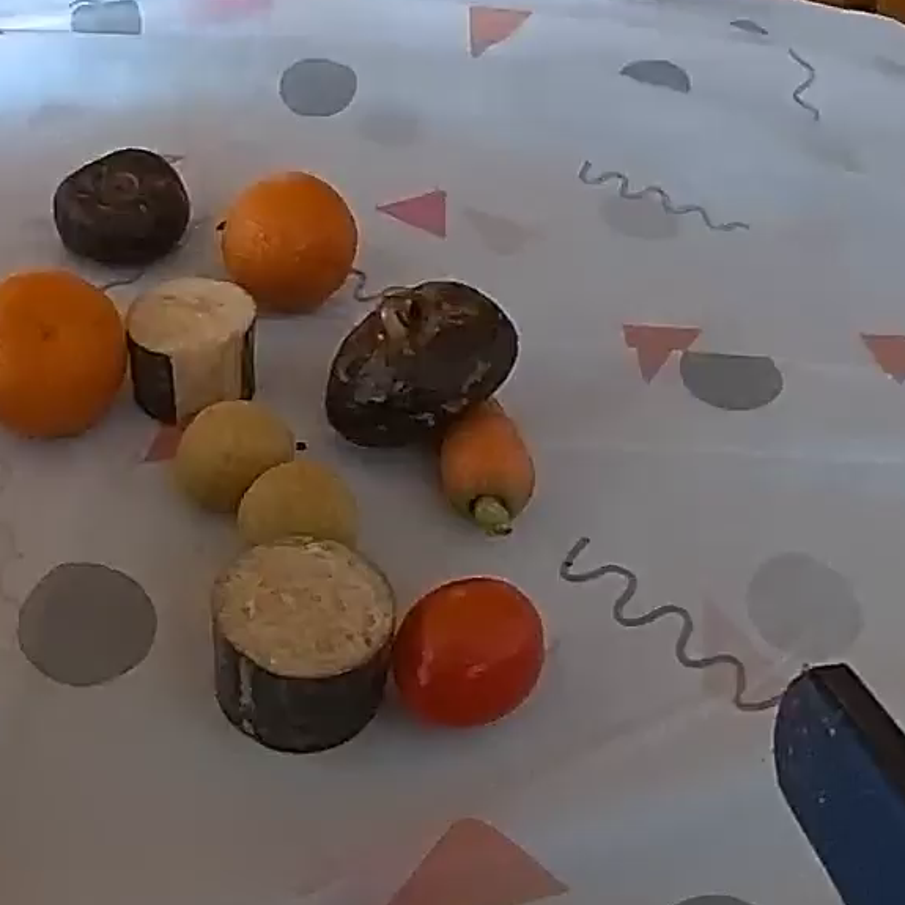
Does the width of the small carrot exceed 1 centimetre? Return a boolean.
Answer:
true
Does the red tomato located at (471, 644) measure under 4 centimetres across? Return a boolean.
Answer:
true
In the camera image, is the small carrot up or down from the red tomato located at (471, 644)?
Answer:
up
